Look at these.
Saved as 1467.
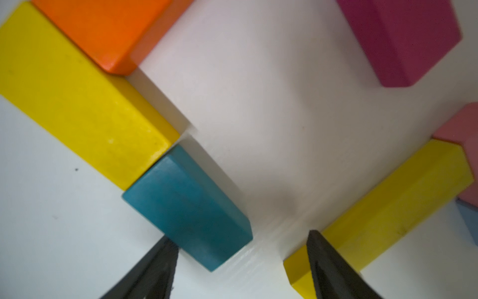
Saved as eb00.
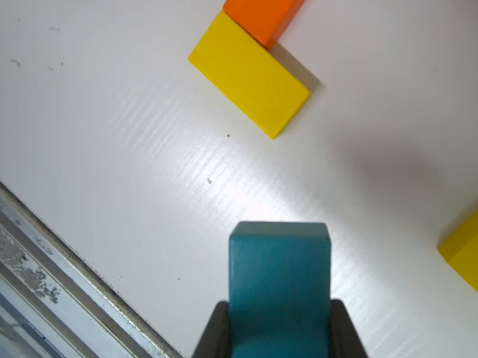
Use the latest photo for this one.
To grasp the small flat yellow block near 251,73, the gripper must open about 1.2 inches.
